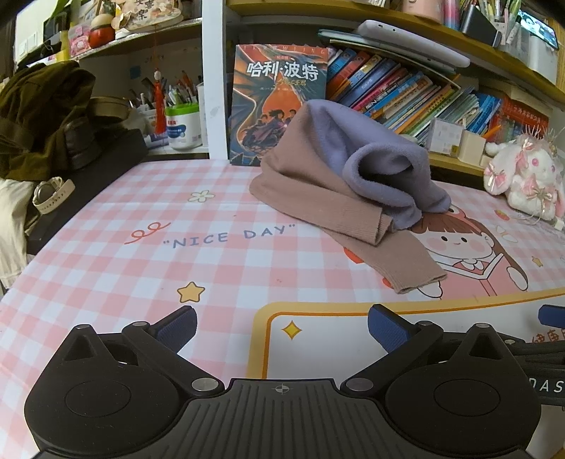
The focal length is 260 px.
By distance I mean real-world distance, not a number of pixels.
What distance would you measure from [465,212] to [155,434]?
48.3cm

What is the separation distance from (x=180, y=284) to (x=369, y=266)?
18.8 cm

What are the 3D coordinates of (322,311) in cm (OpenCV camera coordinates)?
(3.2, 5.7, 21.4)

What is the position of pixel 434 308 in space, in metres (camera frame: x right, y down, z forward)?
(0.142, 0.061, 0.214)

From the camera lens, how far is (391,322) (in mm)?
110

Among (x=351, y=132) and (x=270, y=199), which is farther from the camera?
(x=270, y=199)

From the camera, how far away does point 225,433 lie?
0.141ft

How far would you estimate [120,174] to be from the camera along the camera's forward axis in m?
0.439

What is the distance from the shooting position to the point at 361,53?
41.7cm

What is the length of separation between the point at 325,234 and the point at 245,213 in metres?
0.106

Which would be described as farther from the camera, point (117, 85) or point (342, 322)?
point (117, 85)

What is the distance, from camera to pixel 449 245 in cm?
29.4

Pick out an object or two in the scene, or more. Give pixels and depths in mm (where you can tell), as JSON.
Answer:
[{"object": "crumpled garment", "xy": [339, 197], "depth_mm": 299}, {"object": "upright book", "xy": [279, 102], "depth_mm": 399}, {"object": "watch", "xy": [53, 194]}, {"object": "pink checked table mat", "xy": [141, 254], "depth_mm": 264}]

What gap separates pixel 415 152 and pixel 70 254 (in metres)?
0.416

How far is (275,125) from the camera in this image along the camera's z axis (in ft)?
1.372

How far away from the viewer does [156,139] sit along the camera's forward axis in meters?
0.567

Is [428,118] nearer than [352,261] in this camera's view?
No

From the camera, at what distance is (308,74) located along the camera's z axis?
0.372 meters
